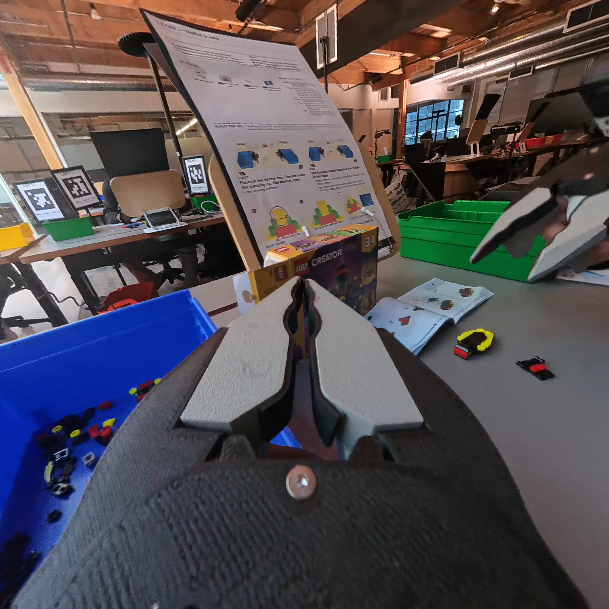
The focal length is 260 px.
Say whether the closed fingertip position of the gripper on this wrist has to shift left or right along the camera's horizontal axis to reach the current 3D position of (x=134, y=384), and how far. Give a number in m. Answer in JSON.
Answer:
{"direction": "left", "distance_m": 0.213}

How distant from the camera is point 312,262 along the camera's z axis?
294 mm

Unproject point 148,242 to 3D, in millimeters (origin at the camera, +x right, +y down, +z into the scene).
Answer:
(-957, -383, 1572)

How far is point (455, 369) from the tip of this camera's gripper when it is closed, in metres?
0.24

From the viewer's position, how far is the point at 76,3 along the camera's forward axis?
3793 mm

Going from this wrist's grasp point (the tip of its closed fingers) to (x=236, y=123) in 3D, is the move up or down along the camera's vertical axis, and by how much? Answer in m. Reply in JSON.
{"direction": "up", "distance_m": 0.250}

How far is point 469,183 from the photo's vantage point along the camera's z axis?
3534mm

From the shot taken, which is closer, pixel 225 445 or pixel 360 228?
pixel 225 445

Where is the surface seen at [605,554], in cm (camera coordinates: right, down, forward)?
(18.2, 15.1, 15.4)

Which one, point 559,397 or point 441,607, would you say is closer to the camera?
point 441,607

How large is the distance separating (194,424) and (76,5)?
22.191 feet

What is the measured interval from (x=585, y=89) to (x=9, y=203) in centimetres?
757.6

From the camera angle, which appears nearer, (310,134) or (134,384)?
(134,384)

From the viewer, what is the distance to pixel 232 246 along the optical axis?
2.22m

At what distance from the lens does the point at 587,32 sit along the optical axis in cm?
428.4

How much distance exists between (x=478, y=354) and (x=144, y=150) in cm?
158.2

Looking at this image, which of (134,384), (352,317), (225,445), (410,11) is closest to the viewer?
(225,445)

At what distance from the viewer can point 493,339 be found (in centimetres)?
33.3

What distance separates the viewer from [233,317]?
17.91 inches

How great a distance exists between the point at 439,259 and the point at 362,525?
1.994ft

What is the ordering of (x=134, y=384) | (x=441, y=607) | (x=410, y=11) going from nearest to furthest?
(x=441, y=607), (x=134, y=384), (x=410, y=11)

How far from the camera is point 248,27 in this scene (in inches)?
188.98

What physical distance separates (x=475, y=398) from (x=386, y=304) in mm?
176

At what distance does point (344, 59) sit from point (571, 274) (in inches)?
232.54

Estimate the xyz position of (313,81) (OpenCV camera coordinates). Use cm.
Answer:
(1.8, -43.8, 50.1)

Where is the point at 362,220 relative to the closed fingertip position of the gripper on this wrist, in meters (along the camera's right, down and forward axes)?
(0.107, -0.141, 0.320)

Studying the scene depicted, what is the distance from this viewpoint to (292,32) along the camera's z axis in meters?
4.94
